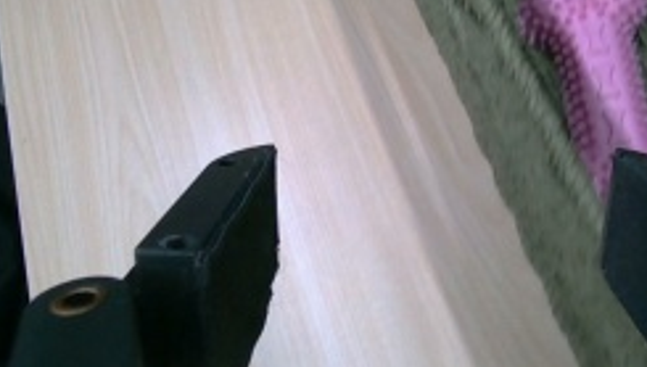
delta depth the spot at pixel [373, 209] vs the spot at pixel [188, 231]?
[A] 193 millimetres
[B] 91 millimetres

[A] 193 millimetres

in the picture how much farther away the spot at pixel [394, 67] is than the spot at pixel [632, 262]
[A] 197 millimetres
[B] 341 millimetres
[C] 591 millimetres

[A] 197 millimetres

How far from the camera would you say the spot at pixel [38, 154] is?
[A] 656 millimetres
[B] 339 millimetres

[B] 339 millimetres

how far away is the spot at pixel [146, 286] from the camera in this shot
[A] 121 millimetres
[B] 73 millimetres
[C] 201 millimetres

[B] 73 millimetres

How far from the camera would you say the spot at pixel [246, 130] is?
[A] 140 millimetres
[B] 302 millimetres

[B] 302 millimetres

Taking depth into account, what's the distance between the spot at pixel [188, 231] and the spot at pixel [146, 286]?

8 millimetres

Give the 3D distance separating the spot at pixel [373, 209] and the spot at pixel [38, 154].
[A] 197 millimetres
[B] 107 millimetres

[A] 197 millimetres

